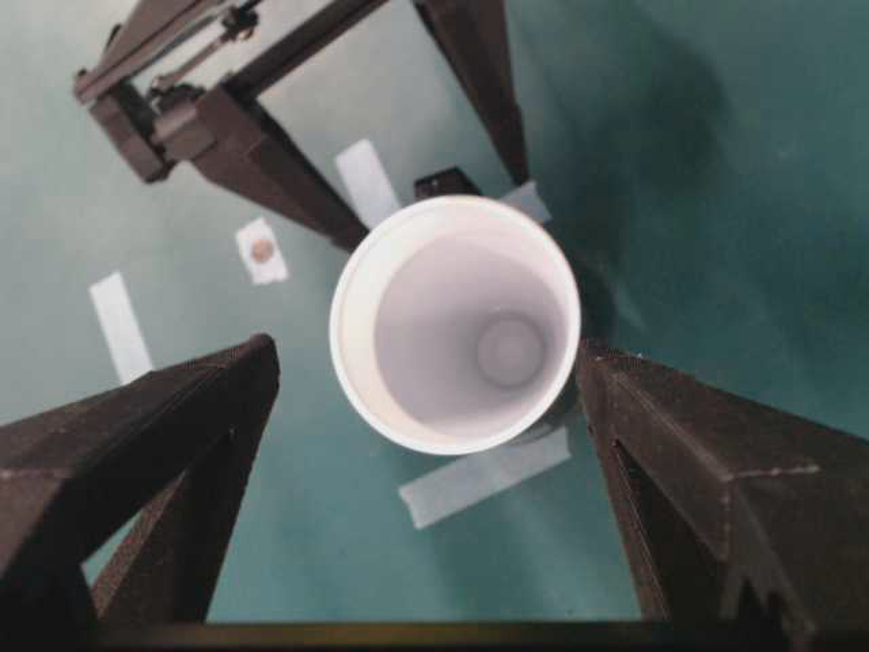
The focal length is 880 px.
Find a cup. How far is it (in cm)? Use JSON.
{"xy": [460, 323], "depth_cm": 32.6}
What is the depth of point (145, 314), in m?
0.41
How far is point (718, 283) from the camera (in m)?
0.32
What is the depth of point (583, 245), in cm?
34.3
